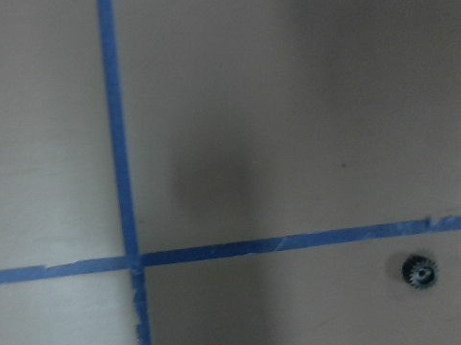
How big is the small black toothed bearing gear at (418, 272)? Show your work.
Actual span ≈ 2.3 cm
Edge pixels: (408, 283), (431, 260)
Apparent span = √((431 − 408)² + (283 − 260)²) = 33 px
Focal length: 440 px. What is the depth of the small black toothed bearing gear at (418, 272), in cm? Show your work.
Depth = focal length × actual span ÷ apparent span = 440 × 2.3 ÷ 33 = 30.7 cm
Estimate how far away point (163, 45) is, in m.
0.291
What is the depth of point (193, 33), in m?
0.290
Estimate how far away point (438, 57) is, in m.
0.292
